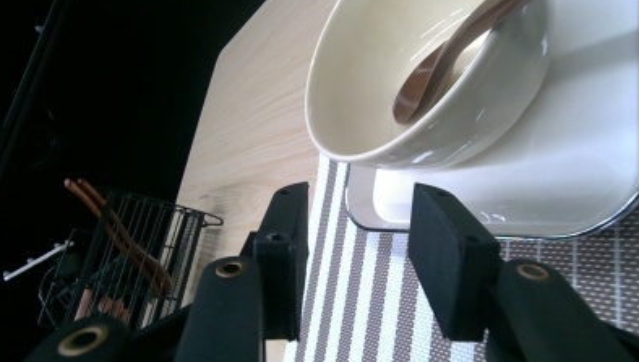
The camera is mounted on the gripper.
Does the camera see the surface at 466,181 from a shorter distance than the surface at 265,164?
Yep
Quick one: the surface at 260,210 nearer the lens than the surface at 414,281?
Nope
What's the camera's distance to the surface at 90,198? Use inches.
14.2in
